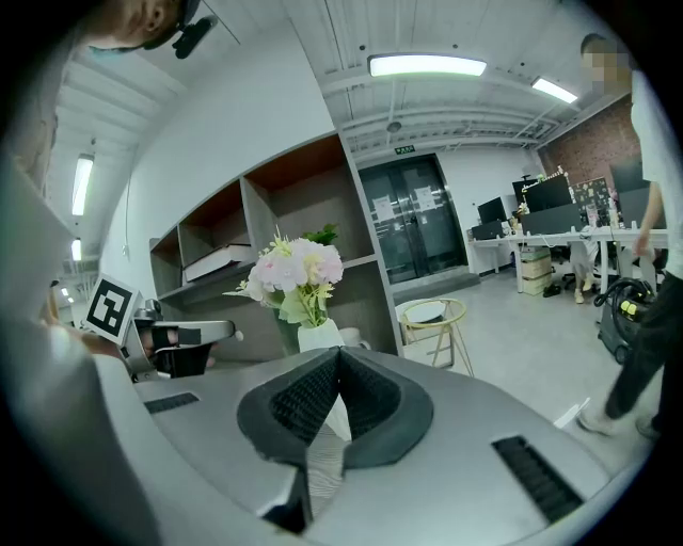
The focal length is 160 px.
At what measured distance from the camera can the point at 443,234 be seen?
2.824 metres

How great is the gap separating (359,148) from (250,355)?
10.517 feet

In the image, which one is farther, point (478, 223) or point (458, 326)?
point (478, 223)

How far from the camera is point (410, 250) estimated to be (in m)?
2.993

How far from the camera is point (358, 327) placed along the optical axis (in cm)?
45.2

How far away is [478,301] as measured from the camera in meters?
1.907

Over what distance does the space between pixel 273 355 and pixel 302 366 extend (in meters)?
0.549

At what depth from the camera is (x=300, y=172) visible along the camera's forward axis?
0.391 meters

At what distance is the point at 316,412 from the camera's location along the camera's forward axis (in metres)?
0.077

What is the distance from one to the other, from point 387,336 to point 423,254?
2.957 m

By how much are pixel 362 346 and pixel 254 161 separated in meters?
0.681

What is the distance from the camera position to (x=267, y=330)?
1.654ft

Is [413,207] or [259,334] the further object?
[413,207]

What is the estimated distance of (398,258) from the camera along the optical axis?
3055 millimetres

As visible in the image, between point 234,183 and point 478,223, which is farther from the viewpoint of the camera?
point 478,223

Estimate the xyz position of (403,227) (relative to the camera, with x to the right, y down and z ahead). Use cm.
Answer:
(120.8, -82.7, 296.5)

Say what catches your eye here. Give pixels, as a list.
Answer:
- round stool (438, 319)
- flowers (295, 267)

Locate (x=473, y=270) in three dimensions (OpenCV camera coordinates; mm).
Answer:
(2634, 4, 2709)
